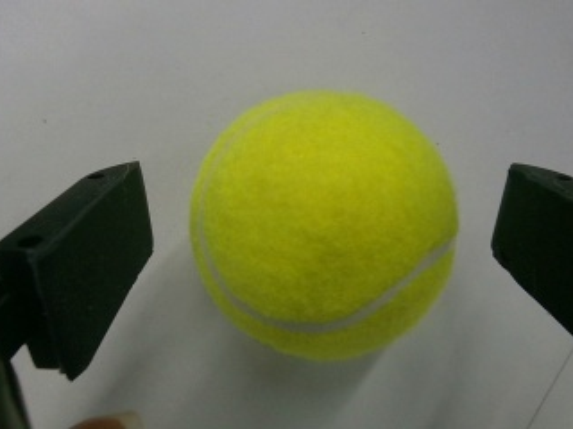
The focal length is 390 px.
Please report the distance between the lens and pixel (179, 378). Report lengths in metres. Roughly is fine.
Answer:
0.12 m from the camera.
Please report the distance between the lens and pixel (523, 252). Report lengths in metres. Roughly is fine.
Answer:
0.08 m from the camera.
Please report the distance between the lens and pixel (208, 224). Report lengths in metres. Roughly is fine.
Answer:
0.08 m from the camera.
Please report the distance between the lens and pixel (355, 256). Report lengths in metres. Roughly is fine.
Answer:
0.07 m from the camera.
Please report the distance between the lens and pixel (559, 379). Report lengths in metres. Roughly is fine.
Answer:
0.13 m from the camera.
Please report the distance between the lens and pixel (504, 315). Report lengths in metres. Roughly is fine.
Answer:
0.13 m from the camera.
